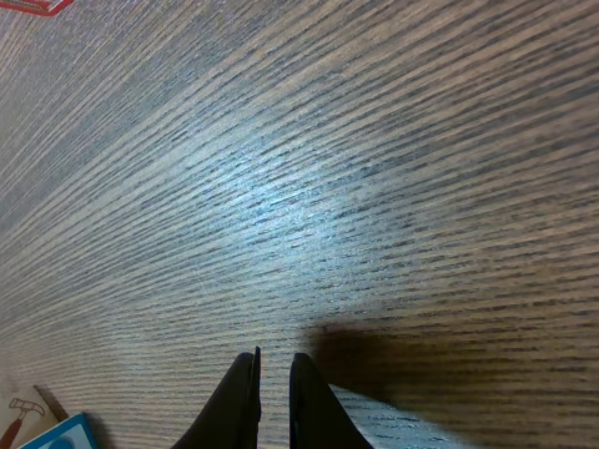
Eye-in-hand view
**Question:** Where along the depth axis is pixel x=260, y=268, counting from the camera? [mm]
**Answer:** 104

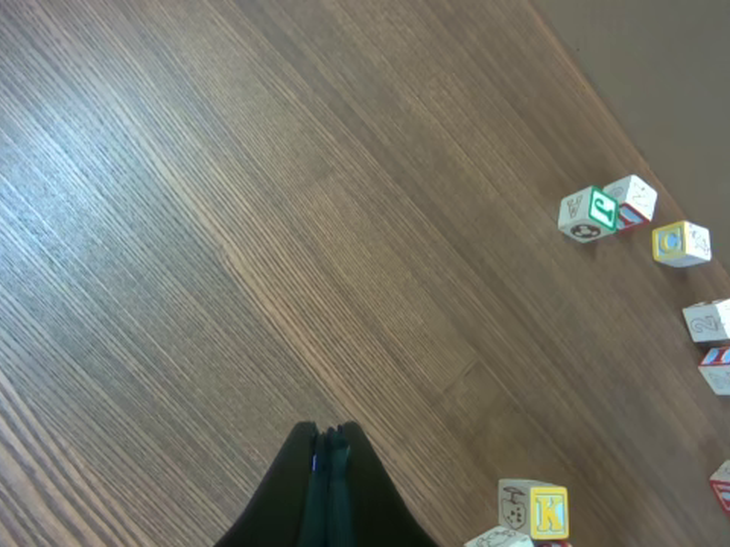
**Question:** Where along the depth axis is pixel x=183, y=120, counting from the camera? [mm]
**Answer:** 296

